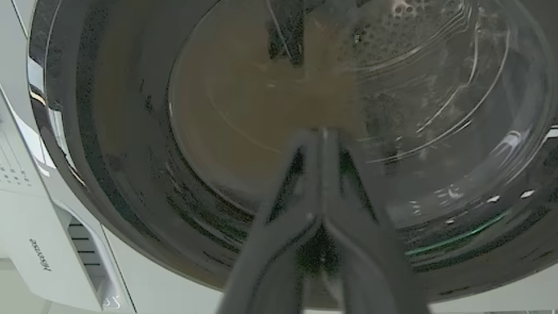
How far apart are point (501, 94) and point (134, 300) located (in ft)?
1.464

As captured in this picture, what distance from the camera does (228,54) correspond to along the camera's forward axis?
1.311ft

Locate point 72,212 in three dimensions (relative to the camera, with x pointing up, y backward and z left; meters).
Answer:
(-0.052, -0.529, 0.201)

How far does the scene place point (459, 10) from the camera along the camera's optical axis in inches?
15.22

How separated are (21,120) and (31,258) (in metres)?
0.201

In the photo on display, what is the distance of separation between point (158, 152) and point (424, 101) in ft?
0.772

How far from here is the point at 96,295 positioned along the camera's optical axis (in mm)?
623

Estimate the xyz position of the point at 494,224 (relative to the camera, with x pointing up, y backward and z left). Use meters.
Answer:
(-0.062, -0.485, -0.201)

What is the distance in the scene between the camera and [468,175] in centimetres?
49.0

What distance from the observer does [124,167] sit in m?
0.432

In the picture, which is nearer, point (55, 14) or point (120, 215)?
point (55, 14)

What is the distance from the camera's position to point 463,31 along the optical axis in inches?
15.99

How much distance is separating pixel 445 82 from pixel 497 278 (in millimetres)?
208

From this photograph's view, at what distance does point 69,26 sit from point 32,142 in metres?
0.177

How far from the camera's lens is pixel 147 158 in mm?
435

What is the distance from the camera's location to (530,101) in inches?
15.88

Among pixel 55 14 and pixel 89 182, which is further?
pixel 89 182

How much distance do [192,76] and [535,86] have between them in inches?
10.38

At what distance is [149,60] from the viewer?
366 millimetres

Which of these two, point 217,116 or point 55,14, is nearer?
point 55,14

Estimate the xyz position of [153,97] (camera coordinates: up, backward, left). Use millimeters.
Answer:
(45, -393, 93)
